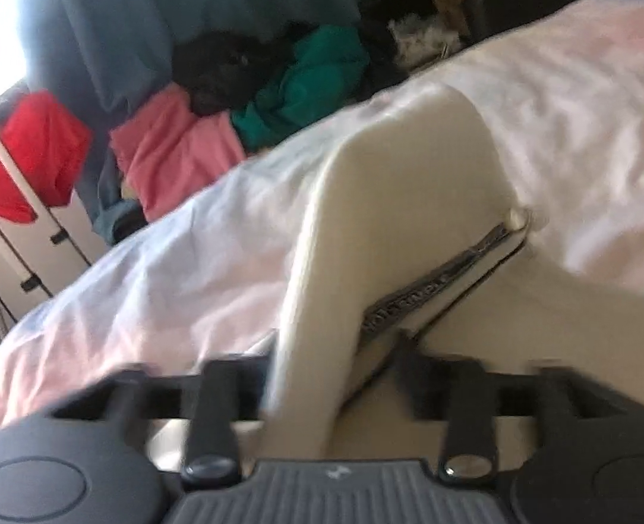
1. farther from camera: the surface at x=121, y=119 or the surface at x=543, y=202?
The surface at x=121, y=119.
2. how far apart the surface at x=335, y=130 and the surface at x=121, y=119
95.4cm.
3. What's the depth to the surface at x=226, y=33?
110.7cm.
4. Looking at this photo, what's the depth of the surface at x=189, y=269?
28.4cm.
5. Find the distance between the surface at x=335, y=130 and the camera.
35.3cm.
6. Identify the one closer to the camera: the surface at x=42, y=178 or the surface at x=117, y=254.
The surface at x=117, y=254.
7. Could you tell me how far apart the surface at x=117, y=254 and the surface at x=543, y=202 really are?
30.4cm.
